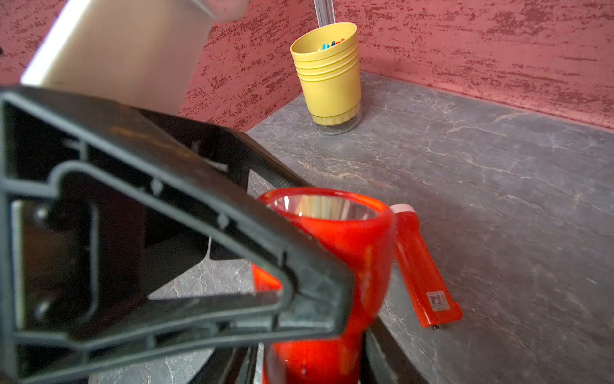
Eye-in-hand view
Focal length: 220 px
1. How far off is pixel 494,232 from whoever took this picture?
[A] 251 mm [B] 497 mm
A
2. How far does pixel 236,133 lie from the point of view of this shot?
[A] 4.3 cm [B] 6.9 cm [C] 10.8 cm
C
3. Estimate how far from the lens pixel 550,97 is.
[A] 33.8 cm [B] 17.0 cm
A
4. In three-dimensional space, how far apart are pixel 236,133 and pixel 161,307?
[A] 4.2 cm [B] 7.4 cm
B
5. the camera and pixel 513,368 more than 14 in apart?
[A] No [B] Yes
A
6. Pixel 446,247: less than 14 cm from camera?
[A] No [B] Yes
A
